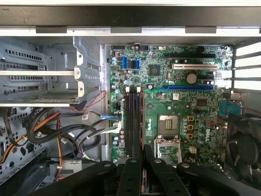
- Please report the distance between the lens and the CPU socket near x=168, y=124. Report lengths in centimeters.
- ~33 cm
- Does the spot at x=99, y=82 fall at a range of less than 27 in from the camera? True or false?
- true
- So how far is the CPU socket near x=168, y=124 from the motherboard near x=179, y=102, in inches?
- ~2 in
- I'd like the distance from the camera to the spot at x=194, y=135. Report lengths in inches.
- ~13 in
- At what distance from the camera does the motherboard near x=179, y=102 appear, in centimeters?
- ~33 cm
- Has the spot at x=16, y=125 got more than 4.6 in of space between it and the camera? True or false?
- true
